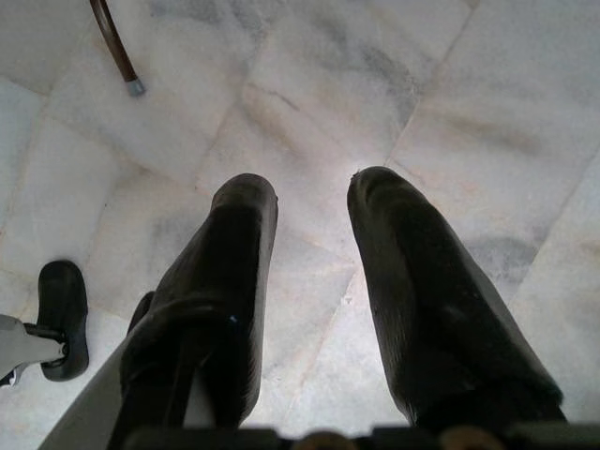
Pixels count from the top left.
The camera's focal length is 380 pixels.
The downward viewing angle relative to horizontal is 86 deg.
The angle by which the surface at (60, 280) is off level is 18 deg.
